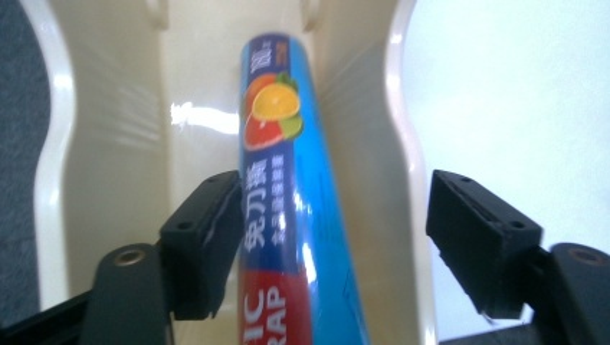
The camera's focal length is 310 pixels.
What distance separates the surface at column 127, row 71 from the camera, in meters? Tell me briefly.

Somewhere near 0.205 metres.

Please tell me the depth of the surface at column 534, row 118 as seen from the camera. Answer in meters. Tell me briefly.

Estimated at 0.348 metres.

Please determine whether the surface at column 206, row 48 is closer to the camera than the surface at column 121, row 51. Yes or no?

no

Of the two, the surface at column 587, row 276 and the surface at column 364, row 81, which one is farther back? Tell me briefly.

That would be the surface at column 364, row 81.

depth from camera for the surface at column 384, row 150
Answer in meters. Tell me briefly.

0.181 metres or so.

